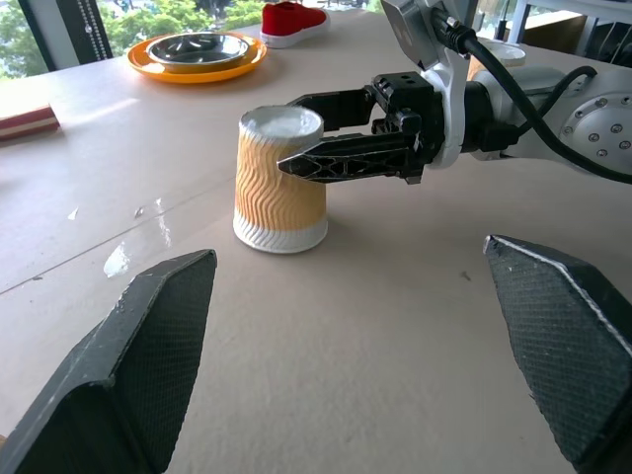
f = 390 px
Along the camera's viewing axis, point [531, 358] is 8.1cm out.
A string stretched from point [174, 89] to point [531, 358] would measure 55.6cm.
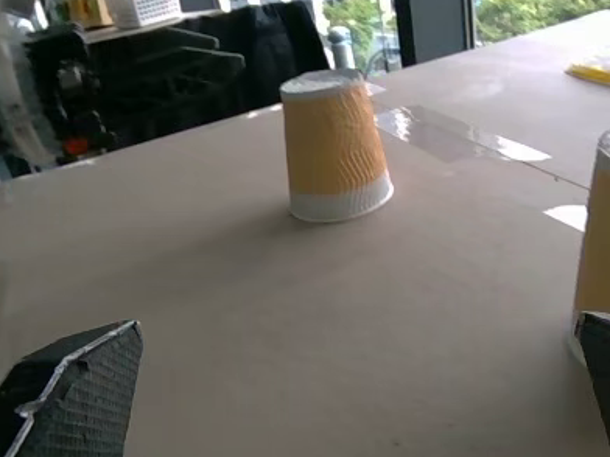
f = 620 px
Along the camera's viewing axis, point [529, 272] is 32.5cm out.
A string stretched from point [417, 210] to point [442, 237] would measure 4.4cm.
